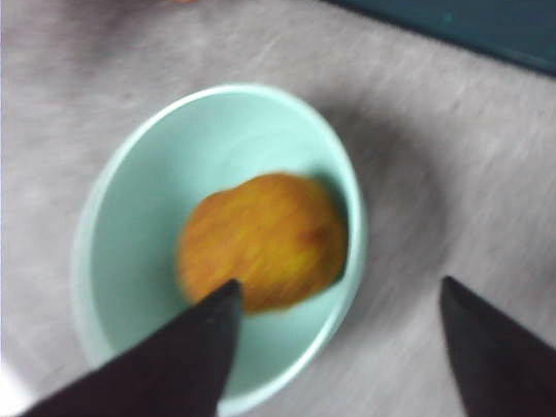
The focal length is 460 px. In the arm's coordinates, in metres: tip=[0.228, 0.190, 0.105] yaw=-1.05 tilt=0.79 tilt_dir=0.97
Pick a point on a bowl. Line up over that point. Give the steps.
Bowl: at (225, 135)
Spot straight below the gripper: (416, 309)
Gap right in the image ≈ -0.078 m
Gap up in the image ≈ 0.078 m
Image right, in the arm's axes = (cos(yaw), sin(yaw)) = (cos(-1.05), sin(-1.05)) = (0.498, -0.867)
Image up, in the arm's axes = (-sin(yaw), cos(yaw)) = (0.867, 0.498)
Move = gap right × image right + gap up × image up = -0.078 × (0.498, -0.867) + 0.078 × (0.867, 0.498) = (0.029, 0.106) m
Goal = tip + move = (0.228, 0.190) + (0.029, 0.106) = (0.257, 0.296) m
Length of the move = √(0.029² + 0.106²) = 0.110 m
Lined up before moving (within 0.02 m)? 0.110 ≥ 0.02, so no
